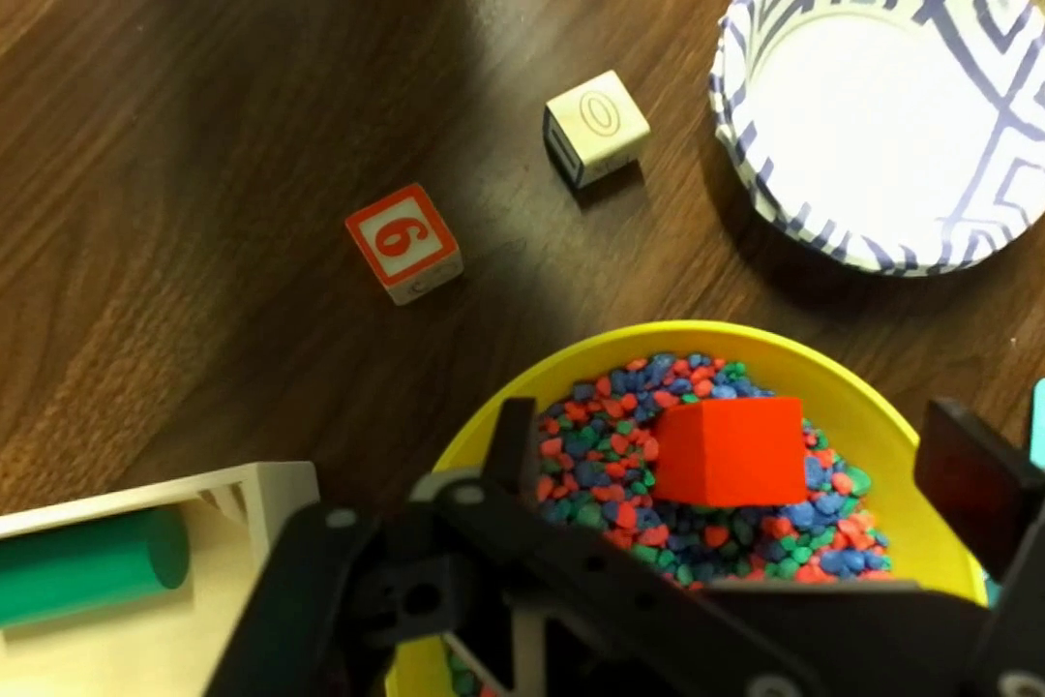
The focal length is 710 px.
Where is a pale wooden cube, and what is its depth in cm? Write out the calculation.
Pixel: (594, 127)
Endpoints: (551, 150), (637, 107)
Span in the image = sqrt((637 - 551)^2 + (150 - 107)^2) = 96 px
Physical span: about 3.8 cm
Distance = focal length * physical span / span in the image = 710 * 3.8 / 96 = 28.1 cm
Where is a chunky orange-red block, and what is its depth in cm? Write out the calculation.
Pixel: (731, 439)
Endpoints: (726, 400), (730, 506)
Span in the image = sqrt((730 - 726)^2 + (506 - 400)^2) = 106 px
Physical span: about 2.9 cm
Distance = focal length * physical span / span in the image = 710 * 2.9 / 106 = 19.4 cm
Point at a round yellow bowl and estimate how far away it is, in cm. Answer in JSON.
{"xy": [865, 427], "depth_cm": 22.8}
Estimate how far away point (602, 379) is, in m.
0.227
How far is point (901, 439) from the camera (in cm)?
22.2
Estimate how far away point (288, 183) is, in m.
0.283
